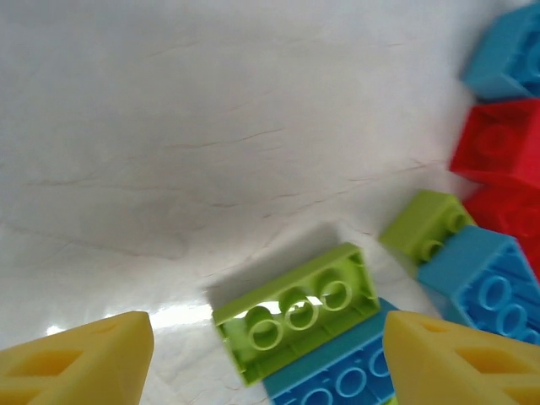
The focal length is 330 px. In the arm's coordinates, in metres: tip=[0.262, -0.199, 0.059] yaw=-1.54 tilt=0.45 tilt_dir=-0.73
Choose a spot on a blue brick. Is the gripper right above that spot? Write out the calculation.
Blue brick: pixel (337, 384)
Where the gripper would land: (233, 278)
Offset right in the picture ≈ 0.035 m
Offset up in the picture ≈ -0.039 m
Picture right, in the arm's axes = (cos(yaw), sin(yaw)) = (cos(-1.54), sin(-1.54)) = (0.031, -1.000)
Picture up, in the arm's axes = (-sin(yaw), cos(yaw)) = (1.000, 0.031)
Move = offset right × picture right + offset up × picture up = 0.035 × (0.031, -1.000) + (-0.039) × (1.000, 0.031) = (-0.038, -0.036) m
Target = tip + move = (0.262, -0.199) + (-0.038, -0.036) = (0.224, -0.235) m
Length of the move = √((-0.038)² + (-0.036)²) = 0.052 m
Lined up (within 0.02 m)? 0.052 ≥ 0.02, so no
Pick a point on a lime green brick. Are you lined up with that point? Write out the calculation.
Lime green brick: pixel (295, 308)
Where the gripper would land: (233, 278)
Offset right in the picture ≈ 0.022 m
Offset up in the picture ≈ -0.011 m
Picture right, in the arm's axes = (cos(yaw), sin(yaw)) = (cos(-1.54), sin(-1.54)) = (0.031, -1.000)
Picture up, in the arm's axes = (-sin(yaw), cos(yaw)) = (1.000, 0.031)
Move = offset right × picture right + offset up × picture up = 0.022 × (0.031, -1.000) + (-0.011) × (1.000, 0.031) = (-0.010, -0.022) m
Target = tip + move = (0.262, -0.199) + (-0.010, -0.022) = (0.252, -0.221) m
Length of the move = √((-0.010)² + (-0.022)²) = 0.024 m
Lined up (within 0.02 m)? 0.024 ≥ 0.02, so no
